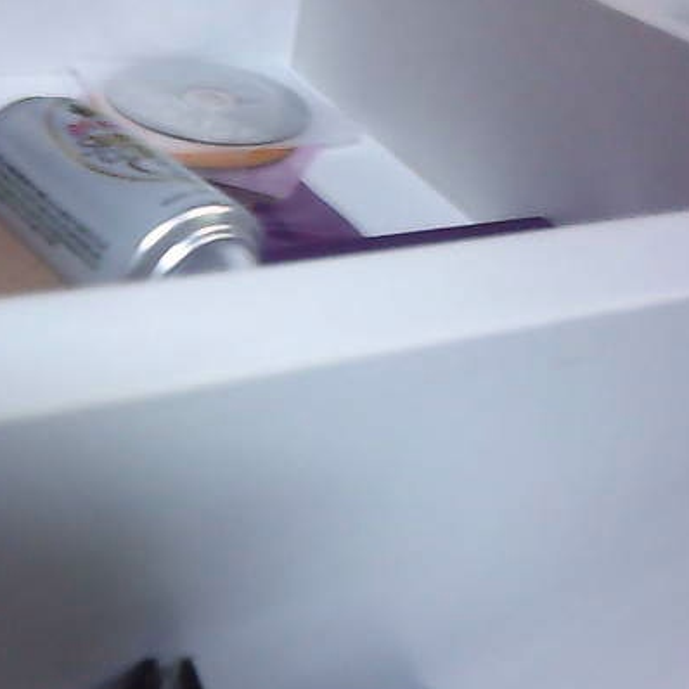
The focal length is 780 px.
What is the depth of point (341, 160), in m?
0.436
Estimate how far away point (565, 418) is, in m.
0.098
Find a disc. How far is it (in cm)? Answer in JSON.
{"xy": [191, 101], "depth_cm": 46.0}
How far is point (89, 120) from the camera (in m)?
0.280
